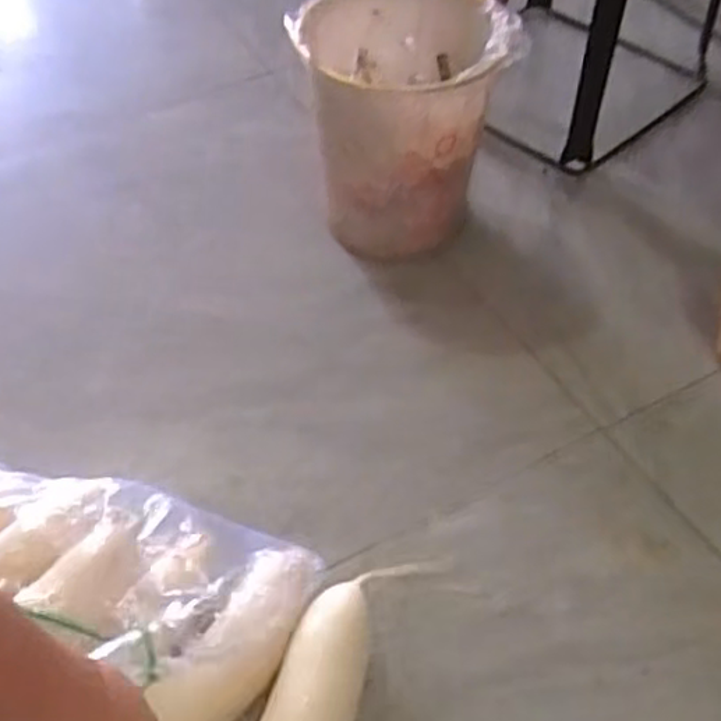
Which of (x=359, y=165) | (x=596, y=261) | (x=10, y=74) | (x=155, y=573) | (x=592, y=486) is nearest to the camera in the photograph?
(x=155, y=573)

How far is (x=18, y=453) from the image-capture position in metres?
0.923

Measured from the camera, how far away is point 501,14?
963mm

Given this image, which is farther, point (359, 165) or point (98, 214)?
point (98, 214)

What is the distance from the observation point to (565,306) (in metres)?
1.073

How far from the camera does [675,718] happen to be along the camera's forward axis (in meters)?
0.776

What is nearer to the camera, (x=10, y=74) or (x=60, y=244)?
(x=60, y=244)

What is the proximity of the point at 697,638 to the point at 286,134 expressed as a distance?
32.95 inches

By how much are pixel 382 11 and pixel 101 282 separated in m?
0.484

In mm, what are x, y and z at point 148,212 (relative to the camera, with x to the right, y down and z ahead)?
(-291, -203, 1170)

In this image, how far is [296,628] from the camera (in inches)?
28.89

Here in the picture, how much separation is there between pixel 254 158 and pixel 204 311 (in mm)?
291

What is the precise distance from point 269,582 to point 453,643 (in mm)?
177

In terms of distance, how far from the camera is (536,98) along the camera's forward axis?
1261 millimetres

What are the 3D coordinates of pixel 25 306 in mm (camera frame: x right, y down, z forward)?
(-420, -68, 1064)

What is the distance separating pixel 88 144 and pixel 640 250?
2.559 feet

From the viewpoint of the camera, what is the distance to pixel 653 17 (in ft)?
4.804

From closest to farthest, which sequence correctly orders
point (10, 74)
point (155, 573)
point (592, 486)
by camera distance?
point (155, 573), point (592, 486), point (10, 74)

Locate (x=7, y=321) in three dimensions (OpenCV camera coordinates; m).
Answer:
(-0.436, -0.048, 1.048)

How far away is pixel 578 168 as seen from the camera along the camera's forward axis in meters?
1.227

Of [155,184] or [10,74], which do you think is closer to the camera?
[155,184]

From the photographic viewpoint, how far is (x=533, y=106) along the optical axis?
1.254 m

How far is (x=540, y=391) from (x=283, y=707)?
0.452 metres
